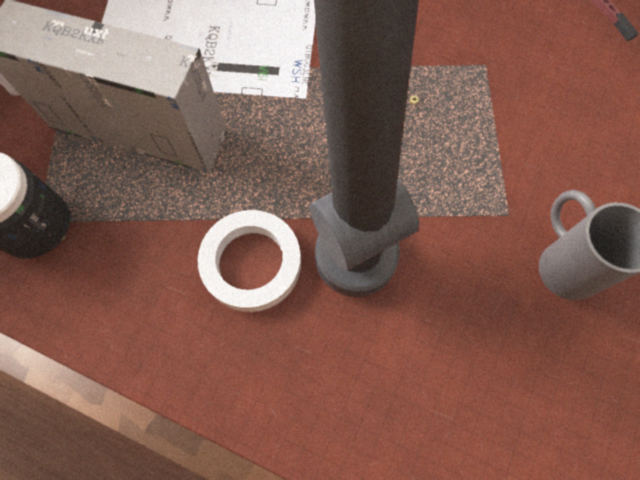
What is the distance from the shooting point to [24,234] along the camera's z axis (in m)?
0.532

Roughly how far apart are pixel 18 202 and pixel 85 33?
0.183 m

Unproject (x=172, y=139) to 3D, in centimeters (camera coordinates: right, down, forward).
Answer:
(-16.5, -11.3, 56.6)

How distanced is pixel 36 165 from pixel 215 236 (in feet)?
0.854

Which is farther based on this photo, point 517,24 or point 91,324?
point 517,24

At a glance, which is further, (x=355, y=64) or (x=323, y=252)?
(x=323, y=252)

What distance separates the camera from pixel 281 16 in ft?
2.320

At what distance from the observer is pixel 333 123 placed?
1.061 feet

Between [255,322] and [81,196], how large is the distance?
0.267 metres

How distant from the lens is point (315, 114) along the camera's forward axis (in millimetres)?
652

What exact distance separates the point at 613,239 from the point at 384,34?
1.353 ft

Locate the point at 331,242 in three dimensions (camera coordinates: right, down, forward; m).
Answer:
(0.010, 0.002, 0.460)

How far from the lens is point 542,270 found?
57.0 centimetres

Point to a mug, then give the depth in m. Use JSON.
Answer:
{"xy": [577, 256], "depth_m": 0.495}

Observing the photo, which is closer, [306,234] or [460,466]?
[460,466]

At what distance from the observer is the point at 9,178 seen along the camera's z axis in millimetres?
504

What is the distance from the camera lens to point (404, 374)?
54.0 cm

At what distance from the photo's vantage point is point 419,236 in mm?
594
